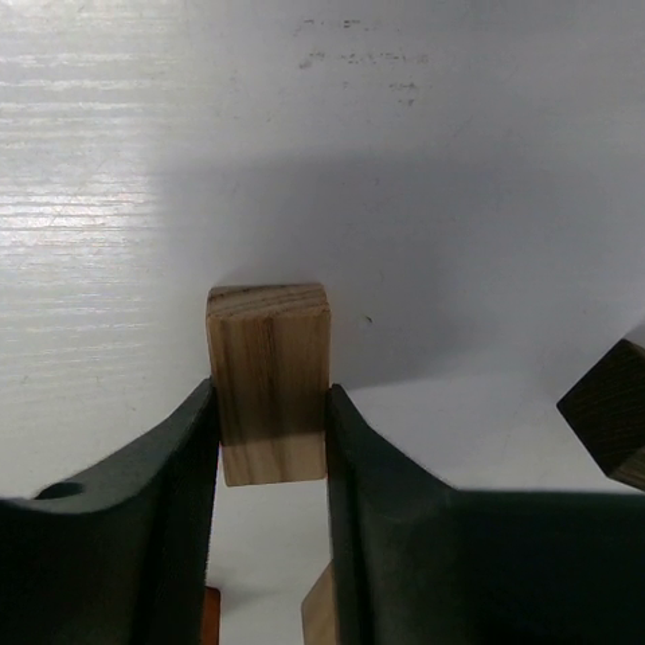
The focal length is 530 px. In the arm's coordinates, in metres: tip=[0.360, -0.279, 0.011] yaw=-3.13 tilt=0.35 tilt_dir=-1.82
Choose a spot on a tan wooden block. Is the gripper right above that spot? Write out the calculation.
Tan wooden block: pixel (268, 378)
Spot straight below the gripper: (274, 388)
Error right in the picture ≈ -0.002 m
Error up in the picture ≈ 0.013 m
Picture right, in the arm's axes = (cos(yaw), sin(yaw)) = (cos(-3.13), sin(-3.13)) = (-1.000, -0.012)
Picture up, in the arm's axes = (-sin(yaw), cos(yaw)) = (0.012, -1.000)
Move = error right × picture right + error up × picture up = -0.002 × (-1.000, -0.012) + 0.013 × (0.012, -1.000) = (0.002, -0.013) m
Target = tip + move = (0.360, -0.279) + (0.002, -0.013) = (0.362, -0.292) m
Length of the move = √(0.002² + (-0.013)²) = 0.013 m
Lined up (within 0.02 m)? 0.013 < 0.02, so yes
